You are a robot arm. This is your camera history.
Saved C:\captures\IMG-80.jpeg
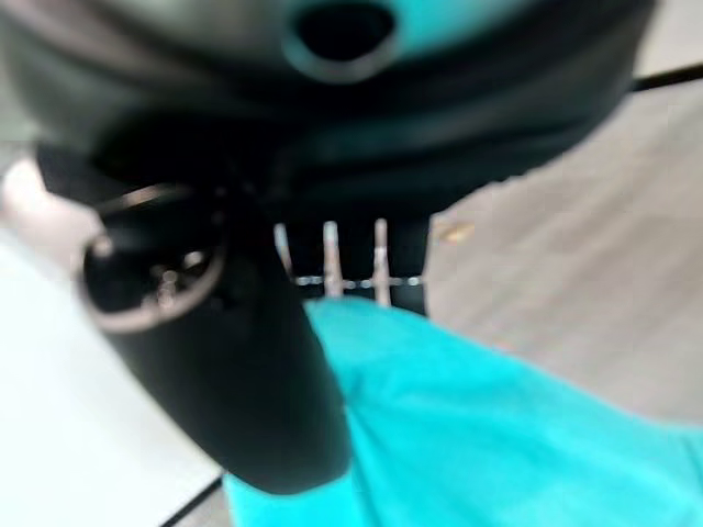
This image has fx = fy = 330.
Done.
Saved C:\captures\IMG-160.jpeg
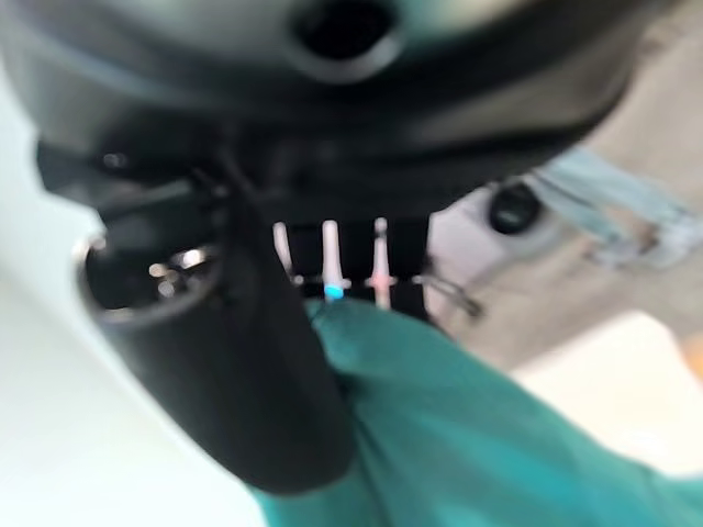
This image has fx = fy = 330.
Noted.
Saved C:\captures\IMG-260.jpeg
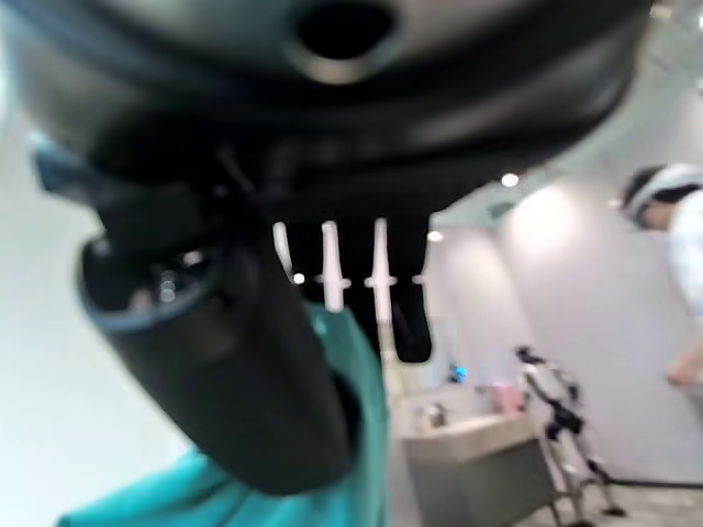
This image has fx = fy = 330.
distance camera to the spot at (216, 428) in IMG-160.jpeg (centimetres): 6
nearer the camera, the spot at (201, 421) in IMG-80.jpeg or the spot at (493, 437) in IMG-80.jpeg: spot at (201, 421) in IMG-80.jpeg
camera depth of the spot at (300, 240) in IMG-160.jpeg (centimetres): 14
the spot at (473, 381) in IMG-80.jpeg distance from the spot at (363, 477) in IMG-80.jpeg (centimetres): 7
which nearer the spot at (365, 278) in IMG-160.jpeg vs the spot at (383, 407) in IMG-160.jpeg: spot at (383, 407) in IMG-160.jpeg
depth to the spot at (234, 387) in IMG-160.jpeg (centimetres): 6
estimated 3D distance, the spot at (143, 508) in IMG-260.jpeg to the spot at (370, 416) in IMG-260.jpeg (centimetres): 6
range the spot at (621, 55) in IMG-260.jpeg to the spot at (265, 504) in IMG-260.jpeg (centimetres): 11
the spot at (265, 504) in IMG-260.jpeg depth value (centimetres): 8
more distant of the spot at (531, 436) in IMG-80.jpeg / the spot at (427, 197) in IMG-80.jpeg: spot at (531, 436) in IMG-80.jpeg
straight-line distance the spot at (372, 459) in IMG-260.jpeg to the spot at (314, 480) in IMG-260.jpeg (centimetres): 2
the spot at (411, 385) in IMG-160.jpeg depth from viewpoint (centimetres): 9
